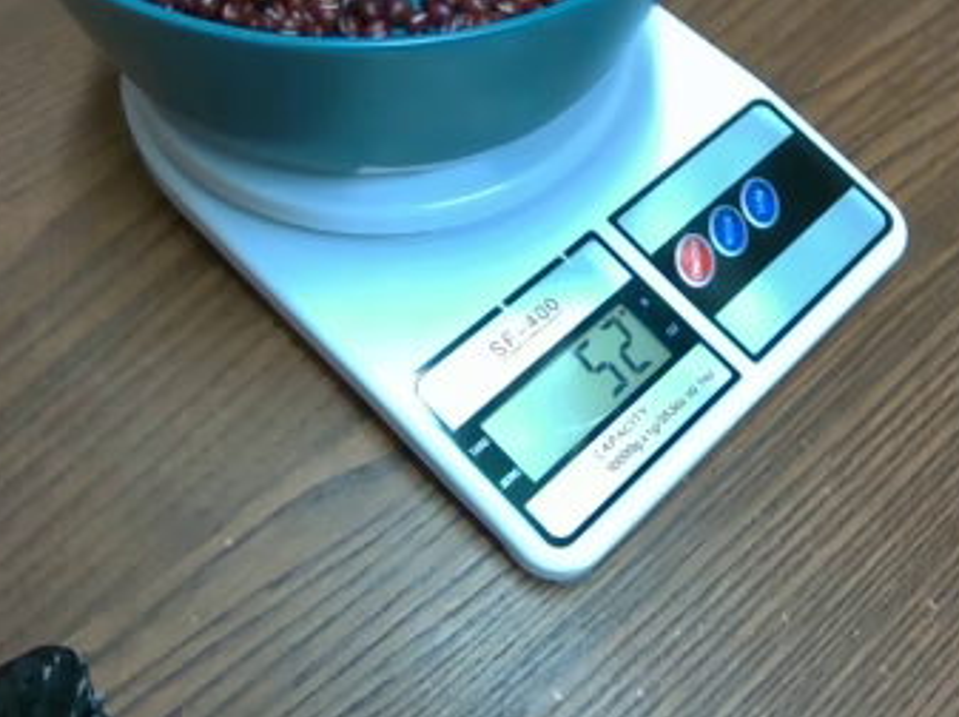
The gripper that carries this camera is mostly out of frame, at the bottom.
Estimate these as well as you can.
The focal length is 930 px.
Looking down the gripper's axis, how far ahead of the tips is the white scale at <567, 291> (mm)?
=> 154
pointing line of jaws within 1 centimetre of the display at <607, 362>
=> no
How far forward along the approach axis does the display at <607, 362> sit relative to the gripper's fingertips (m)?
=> 0.142
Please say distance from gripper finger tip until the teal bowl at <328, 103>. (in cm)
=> 13.0
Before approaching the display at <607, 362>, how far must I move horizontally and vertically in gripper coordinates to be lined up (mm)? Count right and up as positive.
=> [15, -28]
